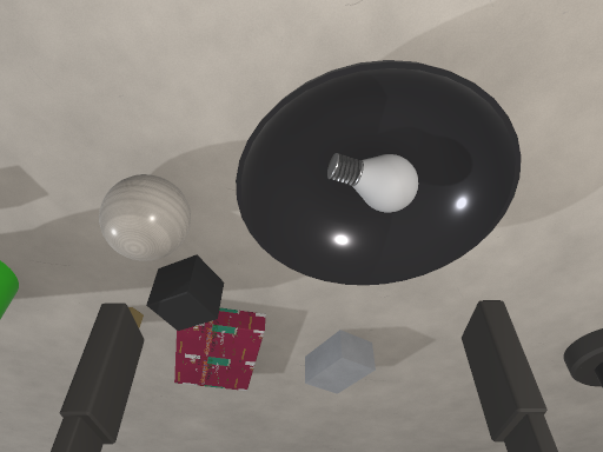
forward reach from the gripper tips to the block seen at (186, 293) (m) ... 0.129
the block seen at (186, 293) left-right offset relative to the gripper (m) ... left by 0.085
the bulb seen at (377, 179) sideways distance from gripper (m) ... right by 0.045
